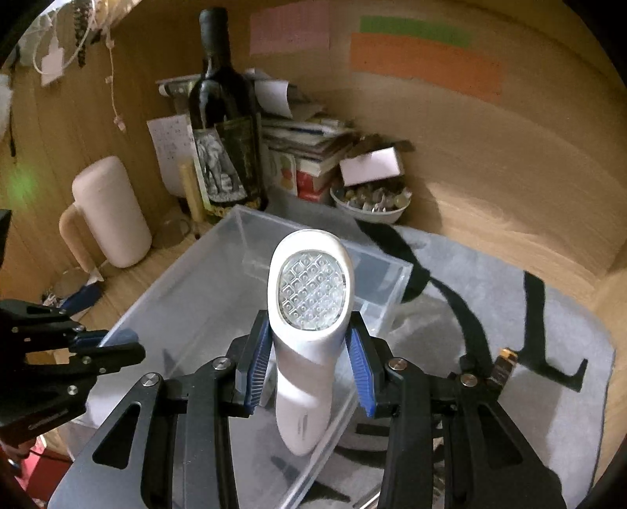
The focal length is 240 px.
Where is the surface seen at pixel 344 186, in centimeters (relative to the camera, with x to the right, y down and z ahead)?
(4.8, -9.5, 29.9)

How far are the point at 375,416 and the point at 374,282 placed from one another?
0.133 m

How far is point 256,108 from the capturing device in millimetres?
218

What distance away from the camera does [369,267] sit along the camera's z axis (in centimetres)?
18.1

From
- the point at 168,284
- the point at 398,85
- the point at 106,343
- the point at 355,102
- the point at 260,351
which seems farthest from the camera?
the point at 355,102

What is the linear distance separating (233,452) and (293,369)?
110 mm

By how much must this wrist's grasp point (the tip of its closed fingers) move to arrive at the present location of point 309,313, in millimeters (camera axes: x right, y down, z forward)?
(0, -14, -26)

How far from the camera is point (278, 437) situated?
0.146 metres

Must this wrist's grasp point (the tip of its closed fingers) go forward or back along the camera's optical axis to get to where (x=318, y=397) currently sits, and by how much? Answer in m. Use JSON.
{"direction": "back", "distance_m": 0.018}

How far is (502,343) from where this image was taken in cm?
18.4

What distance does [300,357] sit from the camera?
0.339 ft

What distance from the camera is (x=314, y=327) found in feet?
0.334

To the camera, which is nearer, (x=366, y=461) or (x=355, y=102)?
(x=366, y=461)

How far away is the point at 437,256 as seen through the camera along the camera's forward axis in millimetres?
272

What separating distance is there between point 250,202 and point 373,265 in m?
0.164

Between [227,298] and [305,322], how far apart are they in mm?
159

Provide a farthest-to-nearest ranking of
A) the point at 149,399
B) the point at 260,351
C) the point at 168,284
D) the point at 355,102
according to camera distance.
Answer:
1. the point at 355,102
2. the point at 168,284
3. the point at 260,351
4. the point at 149,399

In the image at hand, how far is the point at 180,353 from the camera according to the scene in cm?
19.3

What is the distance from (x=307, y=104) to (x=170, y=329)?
1.097 ft

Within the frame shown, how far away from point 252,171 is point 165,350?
20.4 centimetres

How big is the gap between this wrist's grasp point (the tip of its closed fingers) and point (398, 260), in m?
0.084

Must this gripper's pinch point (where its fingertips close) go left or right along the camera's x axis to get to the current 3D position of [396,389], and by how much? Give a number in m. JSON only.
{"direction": "right", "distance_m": 0.028}

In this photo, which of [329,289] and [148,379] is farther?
[329,289]

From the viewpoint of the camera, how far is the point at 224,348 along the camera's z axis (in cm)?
20.0

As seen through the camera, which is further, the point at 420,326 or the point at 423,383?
the point at 420,326

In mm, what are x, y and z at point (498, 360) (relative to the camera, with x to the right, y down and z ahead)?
(186, 98, 166)

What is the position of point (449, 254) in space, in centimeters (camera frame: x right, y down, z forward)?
(18.2, -0.7, 27.3)
